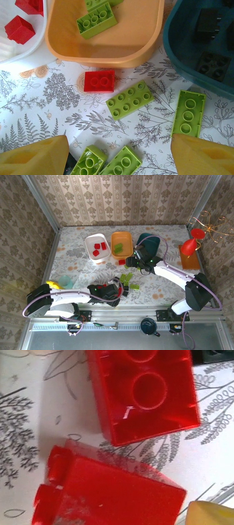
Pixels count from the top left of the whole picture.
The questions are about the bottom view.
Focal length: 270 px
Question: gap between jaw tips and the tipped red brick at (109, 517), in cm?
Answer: About 1.4 centimetres.

